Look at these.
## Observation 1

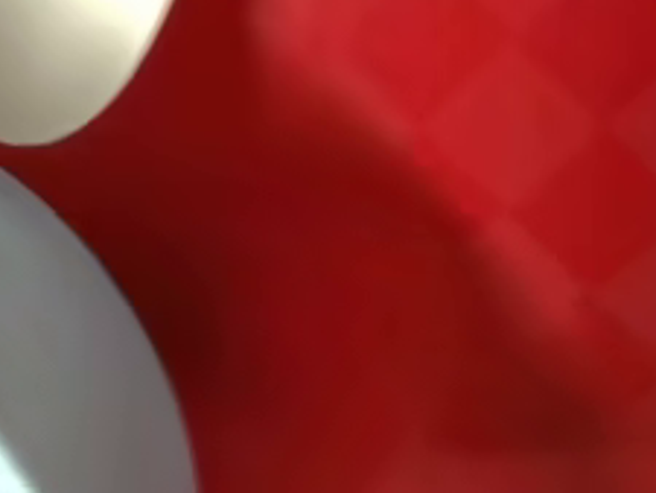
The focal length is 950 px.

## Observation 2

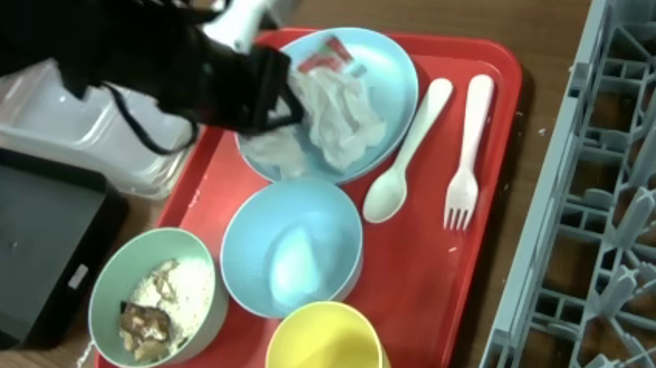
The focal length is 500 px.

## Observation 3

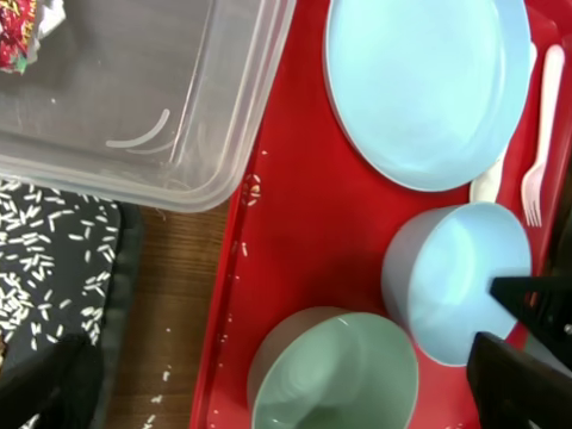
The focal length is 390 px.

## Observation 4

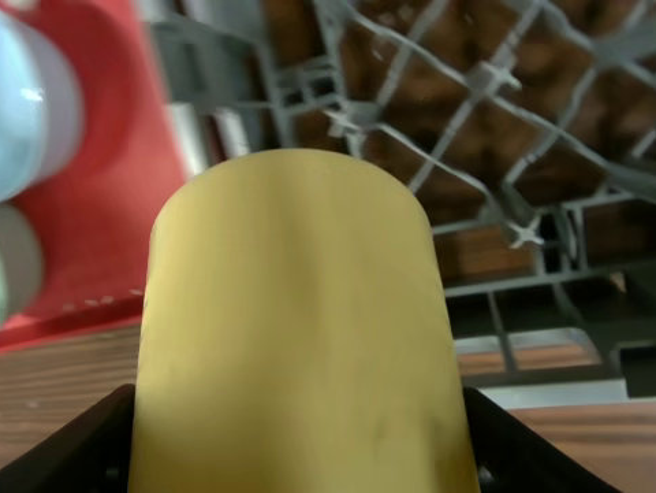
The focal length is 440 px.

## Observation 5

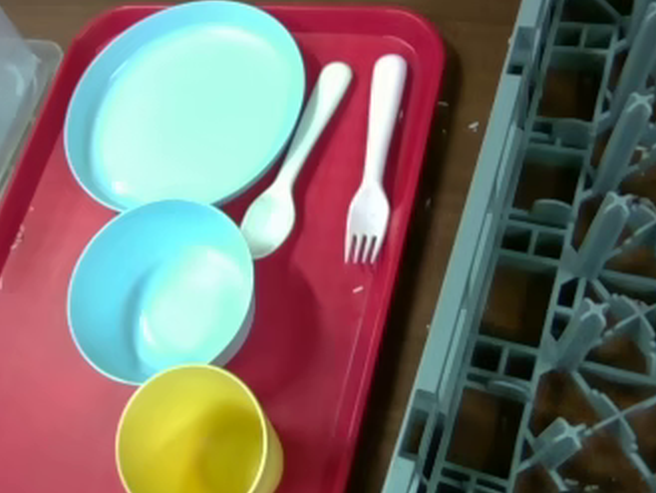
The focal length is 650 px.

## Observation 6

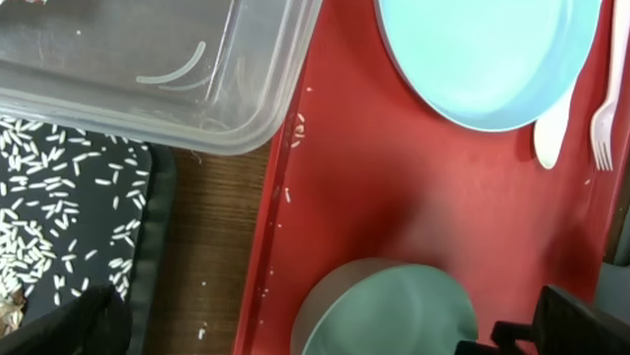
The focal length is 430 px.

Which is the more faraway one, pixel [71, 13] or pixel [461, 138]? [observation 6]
pixel [461, 138]

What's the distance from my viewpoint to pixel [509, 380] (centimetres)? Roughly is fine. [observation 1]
approximately 11 cm

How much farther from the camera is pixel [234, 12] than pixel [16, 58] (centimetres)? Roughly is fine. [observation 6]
approximately 3 cm

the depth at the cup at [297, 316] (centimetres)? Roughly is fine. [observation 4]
approximately 7 cm

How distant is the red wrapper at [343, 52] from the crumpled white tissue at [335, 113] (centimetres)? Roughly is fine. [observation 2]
approximately 8 cm

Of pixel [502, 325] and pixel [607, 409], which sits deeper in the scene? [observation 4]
pixel [607, 409]

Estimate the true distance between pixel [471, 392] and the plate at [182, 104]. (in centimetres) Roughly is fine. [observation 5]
approximately 29 cm

